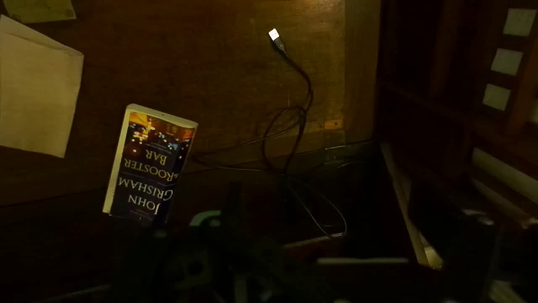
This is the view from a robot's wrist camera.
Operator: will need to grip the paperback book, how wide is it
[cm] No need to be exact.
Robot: Roughly 10 centimeters.
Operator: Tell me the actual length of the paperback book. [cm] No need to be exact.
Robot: Looks like 19 centimeters.
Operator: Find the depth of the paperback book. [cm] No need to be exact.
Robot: Maybe 50 centimeters.
